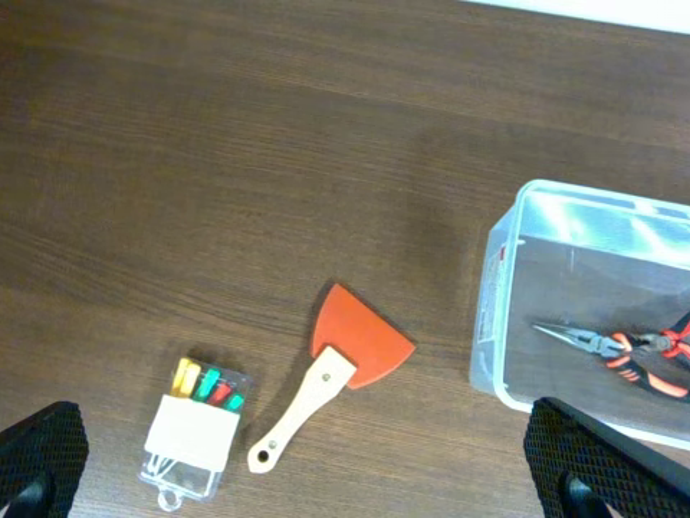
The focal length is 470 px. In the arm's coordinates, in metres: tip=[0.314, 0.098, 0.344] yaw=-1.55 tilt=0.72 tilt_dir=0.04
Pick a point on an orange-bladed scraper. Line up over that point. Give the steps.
Orange-bladed scraper: at (360, 347)
Going straight down, the gripper lands at: (313, 393)
Offset right in the picture ~ 0.044 m
Offset up in the picture ~ 0.042 m
Picture right, in the arm's axes = (cos(yaw), sin(yaw)) = (cos(-1.55), sin(-1.55)) = (0.021, -1.000)
Picture up, in the arm's axes = (-sin(yaw), cos(yaw)) = (1.000, 0.021)
Move = offset right * picture right + offset up * picture up = 0.044 * (0.021, -1.000) + 0.042 * (1.000, 0.021) = (0.043, -0.043) m
Target = tip + move = (0.314, 0.098) + (0.043, -0.043) = (0.357, 0.055) m
Distance to move = sqrt(0.043**2 + (-0.043)**2) = 0.061 m
Lined up before moving (within 0.02 m)? 0.061 >= 0.02, so no
